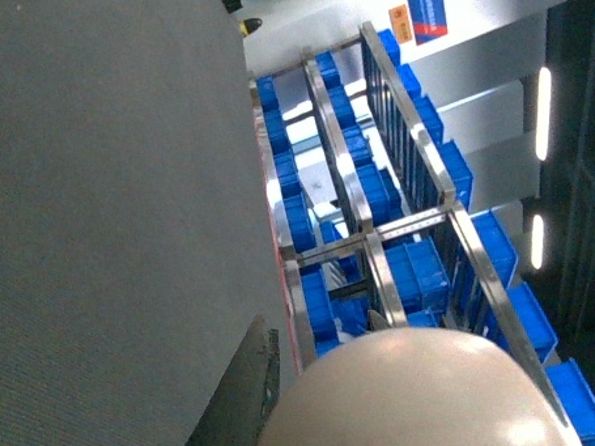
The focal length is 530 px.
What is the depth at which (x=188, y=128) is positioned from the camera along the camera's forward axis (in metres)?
0.678

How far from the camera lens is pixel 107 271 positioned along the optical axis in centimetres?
36.5

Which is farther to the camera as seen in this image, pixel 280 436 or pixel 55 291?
pixel 55 291

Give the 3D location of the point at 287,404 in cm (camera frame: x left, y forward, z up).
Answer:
(0.2, 8.1, -2.8)

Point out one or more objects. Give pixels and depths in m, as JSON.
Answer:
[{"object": "handle", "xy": [421, 413], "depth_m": 0.073}]

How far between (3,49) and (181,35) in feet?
1.676

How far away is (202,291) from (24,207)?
25.4cm

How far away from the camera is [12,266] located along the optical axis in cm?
27.2

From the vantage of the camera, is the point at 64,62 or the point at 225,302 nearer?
the point at 64,62

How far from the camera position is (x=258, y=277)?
0.751m

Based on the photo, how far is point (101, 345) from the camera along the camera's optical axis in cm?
32.7

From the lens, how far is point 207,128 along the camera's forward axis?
764mm

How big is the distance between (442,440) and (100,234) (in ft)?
1.119

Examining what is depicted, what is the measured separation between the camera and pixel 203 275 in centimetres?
54.9

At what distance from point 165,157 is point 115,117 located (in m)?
0.096

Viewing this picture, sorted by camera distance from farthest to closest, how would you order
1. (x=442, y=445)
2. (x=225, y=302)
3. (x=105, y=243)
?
(x=225, y=302), (x=105, y=243), (x=442, y=445)

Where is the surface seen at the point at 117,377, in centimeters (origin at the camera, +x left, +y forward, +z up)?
(11.6, 33.4, -9.9)

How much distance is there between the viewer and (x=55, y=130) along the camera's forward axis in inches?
14.11
